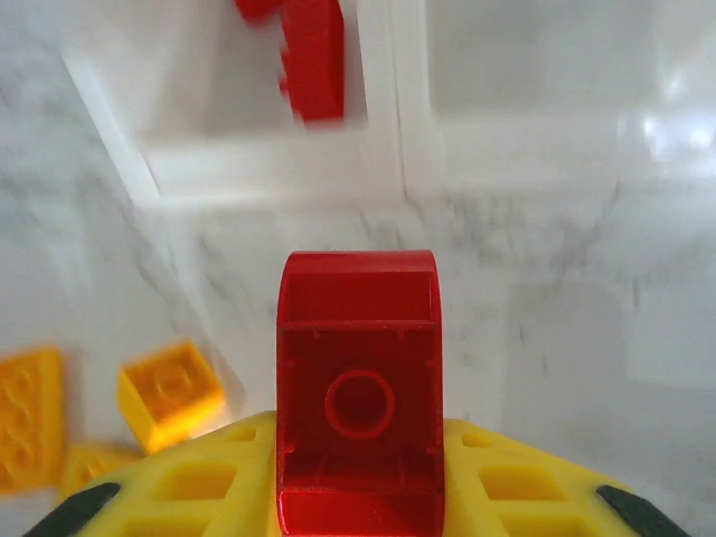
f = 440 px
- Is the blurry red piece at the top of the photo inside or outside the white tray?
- Inside
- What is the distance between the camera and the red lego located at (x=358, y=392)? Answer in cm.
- About 8.5cm.
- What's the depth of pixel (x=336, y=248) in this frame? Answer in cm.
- I'd say 20.3cm.
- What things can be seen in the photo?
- Red and yellow-orange toy bricks, white trays, yellow gripper fingers, marbled surface
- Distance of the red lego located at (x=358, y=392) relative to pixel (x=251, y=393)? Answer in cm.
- About 12.2cm.
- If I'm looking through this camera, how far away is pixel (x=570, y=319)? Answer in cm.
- Approximately 17.5cm.
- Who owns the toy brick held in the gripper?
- Can't tell from the photo
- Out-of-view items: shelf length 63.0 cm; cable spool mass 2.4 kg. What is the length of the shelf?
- The shelf is 63.0 cm long.
